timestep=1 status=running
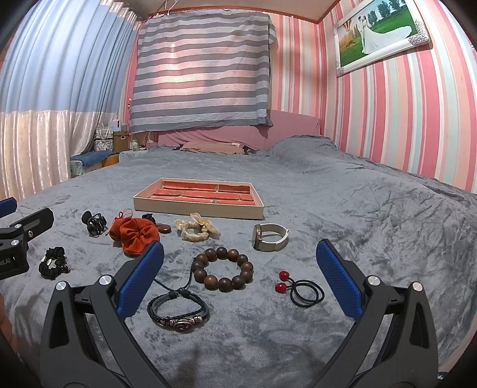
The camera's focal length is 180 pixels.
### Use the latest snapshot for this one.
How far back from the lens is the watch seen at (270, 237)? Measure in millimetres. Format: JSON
{"estimate_mm": 377}

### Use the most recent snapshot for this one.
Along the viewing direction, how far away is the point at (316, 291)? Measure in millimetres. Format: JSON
{"estimate_mm": 222}

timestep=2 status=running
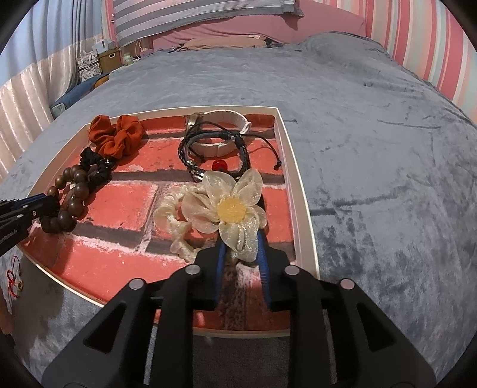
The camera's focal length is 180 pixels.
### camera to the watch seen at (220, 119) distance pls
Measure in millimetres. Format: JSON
{"estimate_mm": 217}

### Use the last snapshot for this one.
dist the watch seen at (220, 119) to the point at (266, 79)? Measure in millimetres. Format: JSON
{"estimate_mm": 297}

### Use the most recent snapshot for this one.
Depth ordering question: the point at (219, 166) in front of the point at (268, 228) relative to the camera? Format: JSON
{"estimate": false}

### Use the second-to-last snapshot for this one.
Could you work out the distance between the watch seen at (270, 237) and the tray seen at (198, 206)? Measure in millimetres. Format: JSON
{"estimate_mm": 178}

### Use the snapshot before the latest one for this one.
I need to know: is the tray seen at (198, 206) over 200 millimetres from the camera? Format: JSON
{"estimate": true}

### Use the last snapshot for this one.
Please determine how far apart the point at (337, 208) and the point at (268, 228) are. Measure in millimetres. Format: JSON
{"estimate_mm": 72}

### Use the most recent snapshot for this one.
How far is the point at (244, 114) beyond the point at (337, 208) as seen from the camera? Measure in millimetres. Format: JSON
{"estimate_mm": 72}

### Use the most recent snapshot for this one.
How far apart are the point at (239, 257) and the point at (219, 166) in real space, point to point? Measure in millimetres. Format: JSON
{"estimate_mm": 86}

